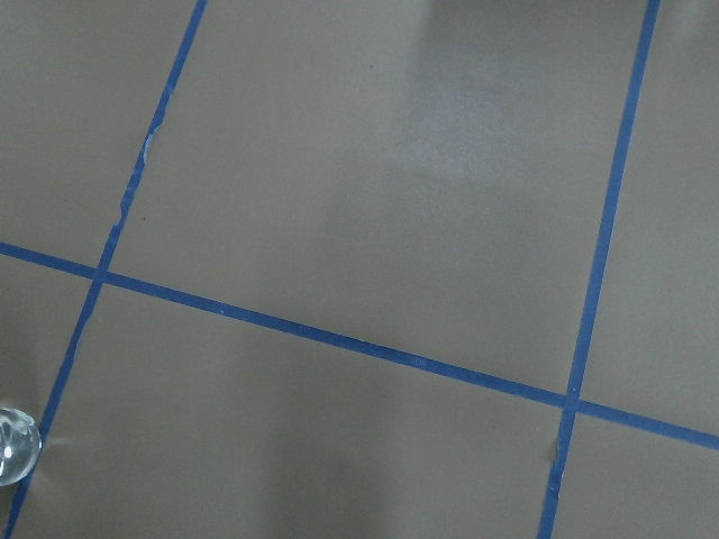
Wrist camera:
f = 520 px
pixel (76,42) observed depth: 48.9 centimetres.
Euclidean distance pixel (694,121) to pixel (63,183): 55.3 centimetres.
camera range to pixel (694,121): 44.1 centimetres.
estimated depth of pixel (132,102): 47.4 centimetres.
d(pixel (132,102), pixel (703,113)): 50.3 centimetres.
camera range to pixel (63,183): 46.3 centimetres.
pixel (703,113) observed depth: 44.2 centimetres.
